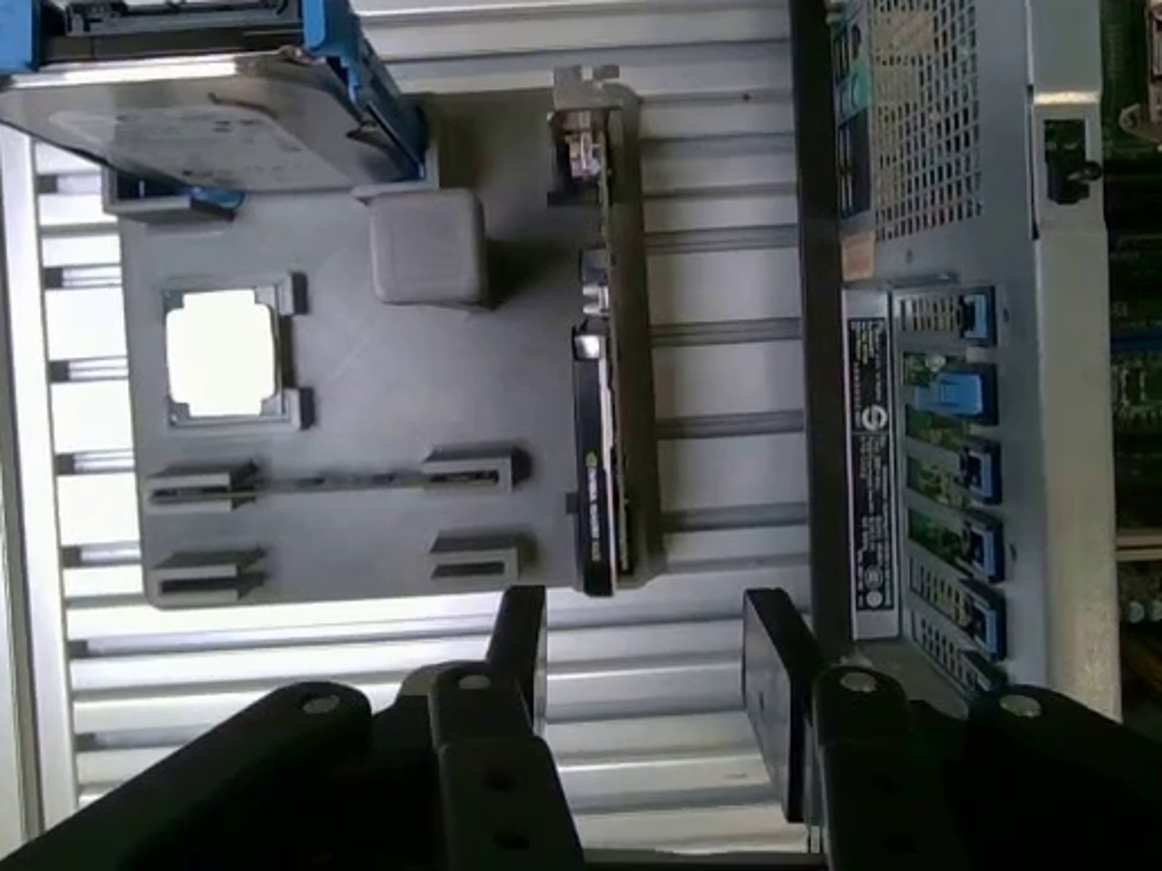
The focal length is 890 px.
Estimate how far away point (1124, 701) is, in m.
0.308
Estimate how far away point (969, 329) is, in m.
0.237
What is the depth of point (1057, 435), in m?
0.205
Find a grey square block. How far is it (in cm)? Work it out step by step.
Pixel: (426, 235)
Endpoints: (424, 193), (431, 303)
Span in pixels = sqrt((431 - 424)**2 + (303 - 193)**2) = 110 px
Actual span ~ 2.8 cm
Depth = focal length * actual span / span in pixels = 890 * 2.8 / 110 = 22.7 cm
